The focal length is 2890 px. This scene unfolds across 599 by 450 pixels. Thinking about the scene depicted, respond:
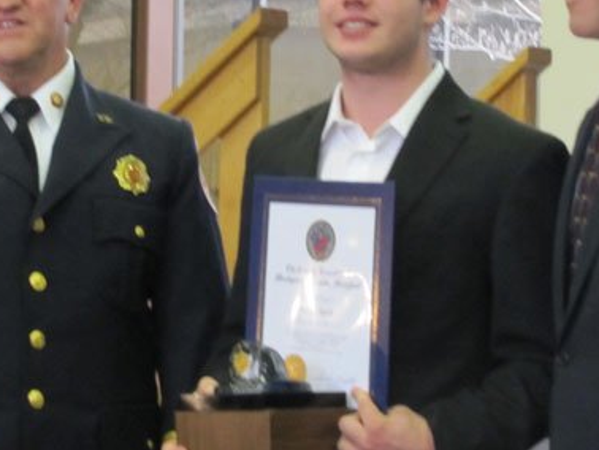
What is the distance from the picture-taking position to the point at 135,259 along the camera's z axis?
4.10m

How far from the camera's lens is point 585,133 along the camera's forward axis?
352 centimetres

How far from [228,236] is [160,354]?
7.87ft

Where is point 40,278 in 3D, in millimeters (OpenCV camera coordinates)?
(-358, 73, 3988)

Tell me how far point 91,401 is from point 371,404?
0.72 m

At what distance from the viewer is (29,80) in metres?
4.13

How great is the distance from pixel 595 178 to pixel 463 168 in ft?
0.86

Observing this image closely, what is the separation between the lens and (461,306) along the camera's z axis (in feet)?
11.8

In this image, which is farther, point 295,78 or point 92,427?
point 295,78

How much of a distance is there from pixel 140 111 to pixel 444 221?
0.84m

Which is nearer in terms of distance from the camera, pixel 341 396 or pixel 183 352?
pixel 341 396

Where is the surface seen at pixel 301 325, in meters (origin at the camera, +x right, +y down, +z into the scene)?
(0.00, 0.12, 3.54)

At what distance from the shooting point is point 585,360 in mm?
3297

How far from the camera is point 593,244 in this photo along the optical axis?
3285 millimetres

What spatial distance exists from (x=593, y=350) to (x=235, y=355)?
1.41ft

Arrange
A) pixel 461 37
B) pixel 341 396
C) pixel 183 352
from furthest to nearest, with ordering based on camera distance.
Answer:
pixel 461 37 → pixel 183 352 → pixel 341 396

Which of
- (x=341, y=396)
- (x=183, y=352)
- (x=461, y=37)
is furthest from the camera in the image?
(x=461, y=37)

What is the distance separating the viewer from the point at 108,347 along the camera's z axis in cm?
405

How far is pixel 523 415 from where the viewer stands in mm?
3506

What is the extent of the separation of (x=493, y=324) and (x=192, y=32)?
22.8 ft

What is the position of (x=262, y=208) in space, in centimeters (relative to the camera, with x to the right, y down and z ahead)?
(-5, -2, 359)

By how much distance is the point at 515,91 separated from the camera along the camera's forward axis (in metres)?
7.66
